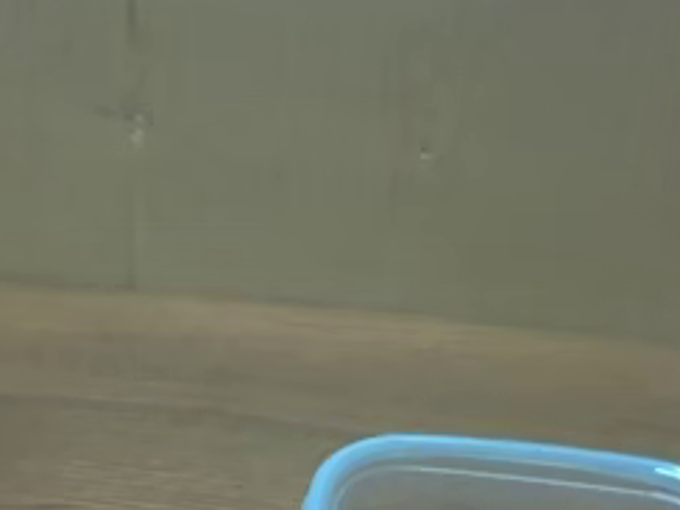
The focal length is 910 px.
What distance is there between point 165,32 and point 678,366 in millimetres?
382

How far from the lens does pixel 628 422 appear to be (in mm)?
514

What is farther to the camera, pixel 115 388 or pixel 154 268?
pixel 154 268

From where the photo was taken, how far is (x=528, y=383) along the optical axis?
0.548 m

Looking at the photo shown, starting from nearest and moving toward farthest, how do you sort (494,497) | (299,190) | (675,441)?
(494,497), (675,441), (299,190)

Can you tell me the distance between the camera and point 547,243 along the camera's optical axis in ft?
1.986

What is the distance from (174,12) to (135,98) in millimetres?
61

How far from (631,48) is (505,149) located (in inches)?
3.53

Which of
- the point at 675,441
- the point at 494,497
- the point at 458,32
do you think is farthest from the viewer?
the point at 458,32

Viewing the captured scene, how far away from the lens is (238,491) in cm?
41.9

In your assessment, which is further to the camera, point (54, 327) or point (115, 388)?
point (54, 327)

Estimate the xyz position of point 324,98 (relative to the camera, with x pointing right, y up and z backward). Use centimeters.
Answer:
(-1.2, 9.7, -58.3)

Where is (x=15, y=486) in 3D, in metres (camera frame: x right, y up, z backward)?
(-0.154, -0.109, -0.408)

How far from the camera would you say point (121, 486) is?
16.35 inches

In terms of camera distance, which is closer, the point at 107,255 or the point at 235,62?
the point at 235,62

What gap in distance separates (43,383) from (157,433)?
0.089 metres

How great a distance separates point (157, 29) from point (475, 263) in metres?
0.255

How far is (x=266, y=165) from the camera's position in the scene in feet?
1.965

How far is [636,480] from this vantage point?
1.110 ft

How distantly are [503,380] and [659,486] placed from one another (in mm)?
214

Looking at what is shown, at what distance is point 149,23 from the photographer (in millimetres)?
574

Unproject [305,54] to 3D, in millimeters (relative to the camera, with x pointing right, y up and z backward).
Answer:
(-24, 124, -575)

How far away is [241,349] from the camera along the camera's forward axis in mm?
560
